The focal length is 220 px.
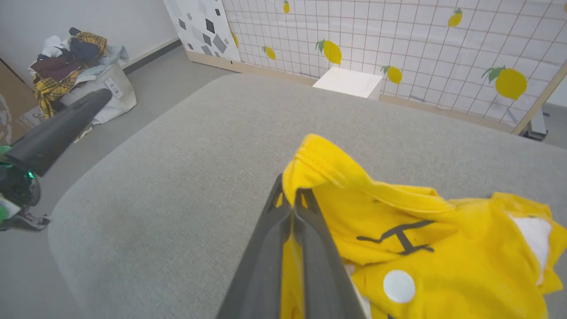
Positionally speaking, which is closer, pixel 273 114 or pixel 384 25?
pixel 273 114

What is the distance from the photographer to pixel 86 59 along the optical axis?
104.3 centimetres

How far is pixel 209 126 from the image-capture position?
0.42m

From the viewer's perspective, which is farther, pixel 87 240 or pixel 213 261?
pixel 87 240

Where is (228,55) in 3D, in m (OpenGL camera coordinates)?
(-0.321, 0.613, -1.284)

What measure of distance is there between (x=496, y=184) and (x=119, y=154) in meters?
0.60

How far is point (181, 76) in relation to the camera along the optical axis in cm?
148.0

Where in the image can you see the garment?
(412,230)

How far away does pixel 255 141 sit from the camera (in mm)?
360

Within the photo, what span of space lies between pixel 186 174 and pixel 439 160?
14.17 inches

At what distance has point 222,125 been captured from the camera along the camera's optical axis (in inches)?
16.07

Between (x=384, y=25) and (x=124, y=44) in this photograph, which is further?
(x=124, y=44)

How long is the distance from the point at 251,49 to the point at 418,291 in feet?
4.02

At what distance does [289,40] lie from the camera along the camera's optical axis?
0.98 metres

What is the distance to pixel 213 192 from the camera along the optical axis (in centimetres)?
30.5

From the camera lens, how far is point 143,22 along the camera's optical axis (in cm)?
158.9

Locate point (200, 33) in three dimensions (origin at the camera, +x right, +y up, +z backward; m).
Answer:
(-0.496, 0.753, -1.295)

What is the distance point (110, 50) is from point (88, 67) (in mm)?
158
